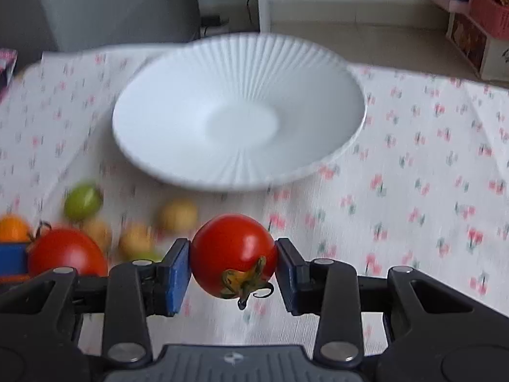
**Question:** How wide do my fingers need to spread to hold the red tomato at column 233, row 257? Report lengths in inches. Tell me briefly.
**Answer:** It measures about 1.3 in.

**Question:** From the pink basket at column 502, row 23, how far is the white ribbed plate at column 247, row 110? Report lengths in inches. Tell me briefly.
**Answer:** I'd say 37.2 in.

